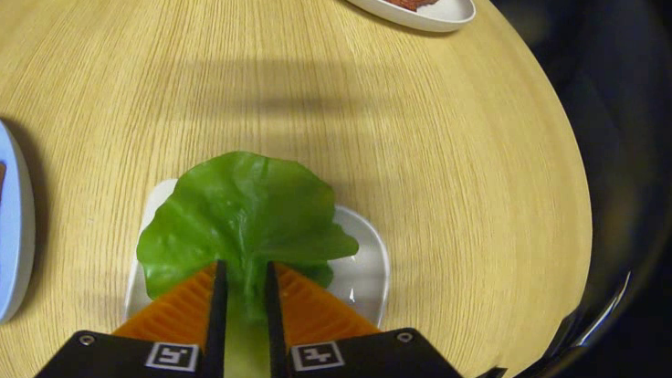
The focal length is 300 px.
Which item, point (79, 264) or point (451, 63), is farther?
point (451, 63)

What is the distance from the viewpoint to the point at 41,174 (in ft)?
0.418

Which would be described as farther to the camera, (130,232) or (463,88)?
(463,88)

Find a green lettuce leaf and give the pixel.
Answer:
(239,213)

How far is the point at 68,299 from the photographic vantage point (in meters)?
0.118

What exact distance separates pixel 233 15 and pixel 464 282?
0.991ft

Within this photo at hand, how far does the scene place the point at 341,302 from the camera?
11.4cm

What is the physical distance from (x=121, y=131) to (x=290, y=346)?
0.570 ft

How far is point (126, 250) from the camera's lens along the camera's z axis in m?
0.138

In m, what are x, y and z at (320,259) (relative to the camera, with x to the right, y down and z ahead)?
(-0.006, 0.041, 0.149)

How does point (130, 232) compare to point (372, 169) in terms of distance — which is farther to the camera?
point (372, 169)

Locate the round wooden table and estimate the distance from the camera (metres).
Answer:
[248,71], 0.188 metres

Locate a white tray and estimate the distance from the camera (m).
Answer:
(367, 267), 0.165 m

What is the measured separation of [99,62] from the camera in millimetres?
159

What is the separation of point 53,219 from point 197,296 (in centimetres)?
12.2

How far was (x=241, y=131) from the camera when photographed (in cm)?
17.5

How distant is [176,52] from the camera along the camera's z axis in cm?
17.8

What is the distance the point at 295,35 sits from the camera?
0.209 meters

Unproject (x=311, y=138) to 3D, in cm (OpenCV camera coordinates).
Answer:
(-1.5, -3.6, 18.7)

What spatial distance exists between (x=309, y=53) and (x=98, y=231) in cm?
20.7
